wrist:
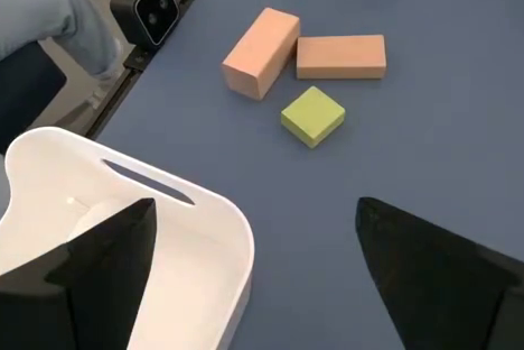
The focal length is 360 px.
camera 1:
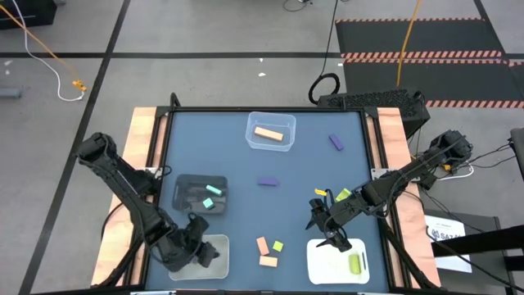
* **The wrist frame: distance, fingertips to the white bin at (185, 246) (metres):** 0.124
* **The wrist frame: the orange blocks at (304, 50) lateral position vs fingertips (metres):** right by 0.050
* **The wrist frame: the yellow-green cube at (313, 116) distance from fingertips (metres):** 0.141
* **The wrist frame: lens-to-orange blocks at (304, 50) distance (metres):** 0.260
